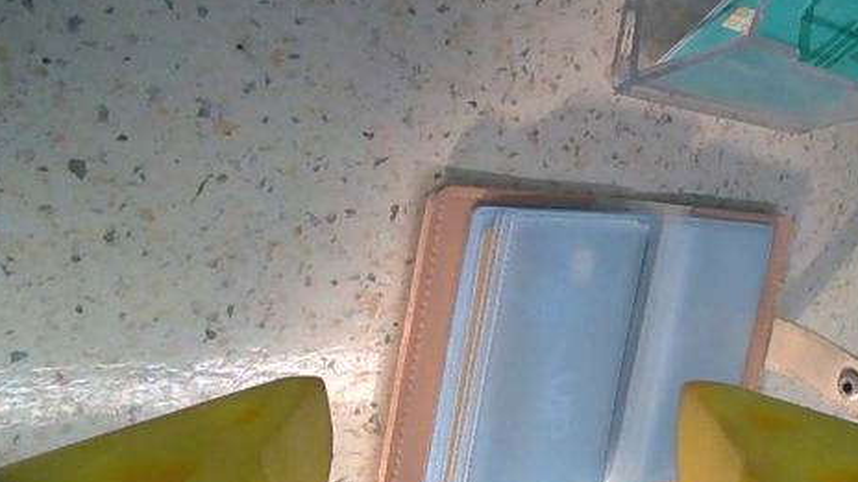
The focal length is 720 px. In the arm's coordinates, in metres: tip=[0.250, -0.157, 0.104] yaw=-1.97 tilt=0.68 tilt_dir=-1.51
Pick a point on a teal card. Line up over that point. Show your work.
Teal card: pixel (807, 26)
Going straight down, the gripper lands at: (268, 238)
Offset right in the picture ≈ 0.154 m
Offset up in the picture ≈ 0.047 m
Picture right, in the arm's axes = (cos(yaw), sin(yaw)) = (cos(-1.97), sin(-1.97)) = (-0.389, -0.921)
Picture up, in the arm's axes = (-sin(yaw), cos(yaw)) = (0.921, -0.389)
Move = offset right × picture right + offset up × picture up = 0.154 × (-0.389, -0.921) + 0.047 × (0.921, -0.389) = (-0.017, -0.160) m
New position = tip + move = (0.250, -0.157) + (-0.017, -0.160) = (0.233, -0.317) m
Length of the move = √((-0.017)² + (-0.160)²) = 0.161 m
Lined up before moving (within 0.02 m)? 0.161 ≥ 0.02, so no
